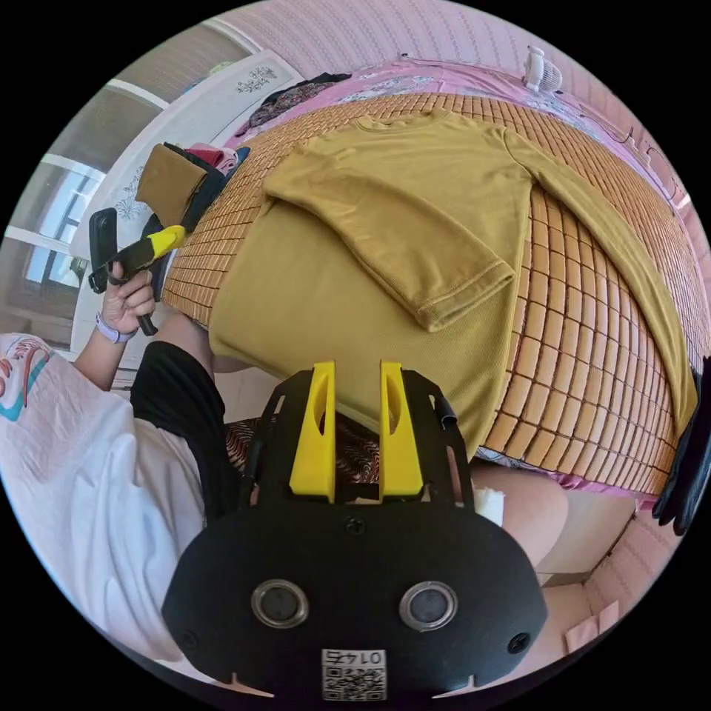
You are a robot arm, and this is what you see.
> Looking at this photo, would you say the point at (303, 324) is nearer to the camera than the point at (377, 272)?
No.
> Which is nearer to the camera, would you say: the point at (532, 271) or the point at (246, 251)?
point at (532, 271)
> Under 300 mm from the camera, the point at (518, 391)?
Yes.
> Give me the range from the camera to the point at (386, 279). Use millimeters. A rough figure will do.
206
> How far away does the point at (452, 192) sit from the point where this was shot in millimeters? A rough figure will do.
197
